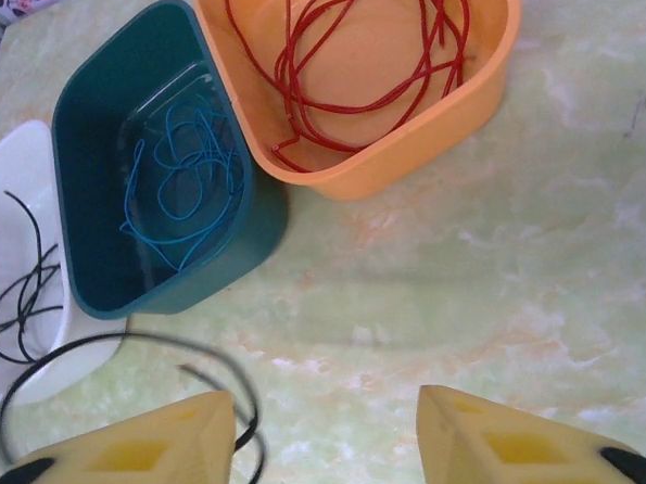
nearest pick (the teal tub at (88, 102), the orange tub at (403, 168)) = the orange tub
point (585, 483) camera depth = 5.8 cm
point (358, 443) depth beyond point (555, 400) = 3.5 cm
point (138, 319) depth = 34.8 cm
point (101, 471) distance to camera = 6.1 cm
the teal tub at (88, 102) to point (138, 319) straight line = 20.6 cm
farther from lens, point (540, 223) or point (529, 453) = point (540, 223)
